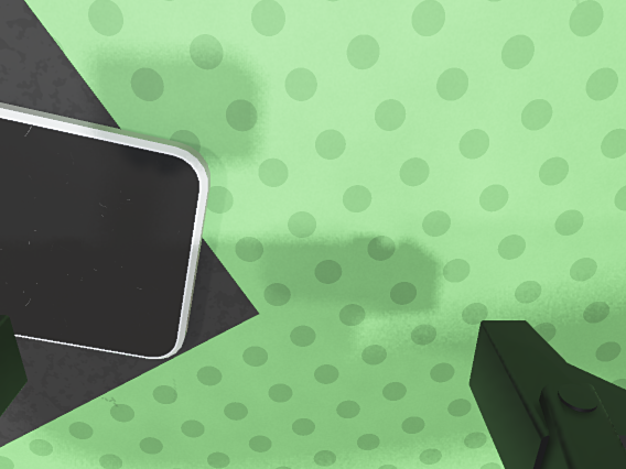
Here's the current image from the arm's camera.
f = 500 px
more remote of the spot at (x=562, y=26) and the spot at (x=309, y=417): The spot at (x=309, y=417).
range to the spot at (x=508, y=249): 15.8 centimetres.
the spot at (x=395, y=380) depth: 17.9 centimetres.
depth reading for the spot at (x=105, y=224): 14.2 centimetres.
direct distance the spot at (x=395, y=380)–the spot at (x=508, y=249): 6.1 centimetres.
